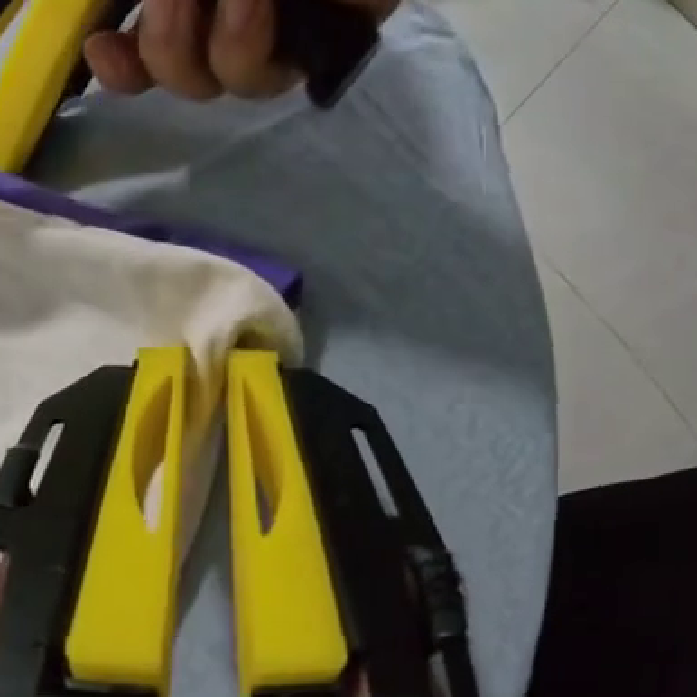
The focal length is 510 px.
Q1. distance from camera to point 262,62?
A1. 12.3 centimetres

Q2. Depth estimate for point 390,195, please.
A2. 20.4 centimetres

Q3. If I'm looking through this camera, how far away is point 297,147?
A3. 20.0 centimetres

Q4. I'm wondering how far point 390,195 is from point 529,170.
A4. 106.0 centimetres

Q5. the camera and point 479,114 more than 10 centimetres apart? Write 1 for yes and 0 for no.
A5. 1

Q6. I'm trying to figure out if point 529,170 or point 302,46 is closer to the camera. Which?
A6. point 302,46

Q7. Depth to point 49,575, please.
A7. 6.0 centimetres

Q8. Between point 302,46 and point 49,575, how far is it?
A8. 13.4 centimetres

